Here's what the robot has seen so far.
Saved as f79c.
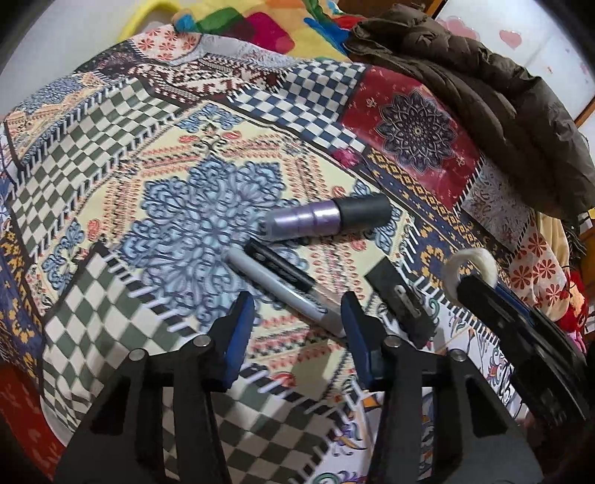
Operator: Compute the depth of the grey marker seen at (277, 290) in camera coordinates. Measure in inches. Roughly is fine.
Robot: Roughly 5 inches
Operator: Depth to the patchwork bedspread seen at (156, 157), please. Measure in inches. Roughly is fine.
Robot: Roughly 6 inches
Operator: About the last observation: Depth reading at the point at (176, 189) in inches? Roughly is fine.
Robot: Roughly 6 inches
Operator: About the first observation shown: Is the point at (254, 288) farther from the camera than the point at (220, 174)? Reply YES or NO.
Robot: NO
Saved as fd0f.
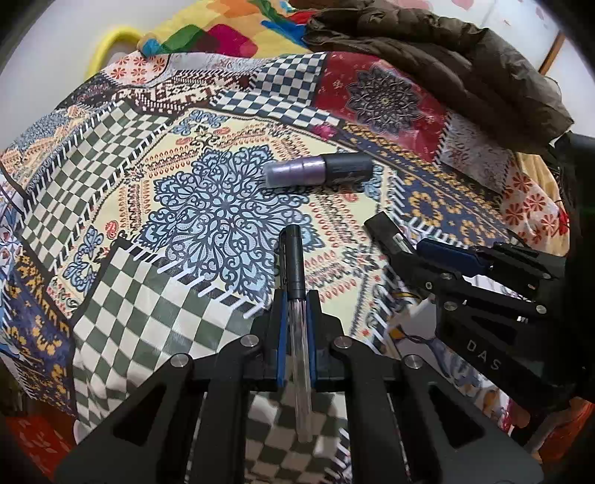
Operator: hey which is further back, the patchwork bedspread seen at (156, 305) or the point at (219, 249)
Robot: The point at (219, 249)
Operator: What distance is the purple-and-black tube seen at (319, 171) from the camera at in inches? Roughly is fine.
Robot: Roughly 6 inches
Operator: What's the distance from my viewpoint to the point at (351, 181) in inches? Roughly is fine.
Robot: Roughly 7 inches
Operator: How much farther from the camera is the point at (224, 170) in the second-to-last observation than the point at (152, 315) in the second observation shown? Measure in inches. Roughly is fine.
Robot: 2 inches
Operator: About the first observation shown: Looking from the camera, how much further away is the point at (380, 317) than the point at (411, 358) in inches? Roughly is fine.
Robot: Roughly 3 inches
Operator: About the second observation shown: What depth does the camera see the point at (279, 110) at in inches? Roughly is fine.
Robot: Roughly 9 inches
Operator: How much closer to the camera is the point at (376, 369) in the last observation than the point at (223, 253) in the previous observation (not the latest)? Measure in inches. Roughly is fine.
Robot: 3 inches
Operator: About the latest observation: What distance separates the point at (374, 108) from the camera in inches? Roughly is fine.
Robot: Roughly 11 inches
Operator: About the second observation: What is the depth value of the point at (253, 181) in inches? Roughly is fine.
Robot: Roughly 7 inches
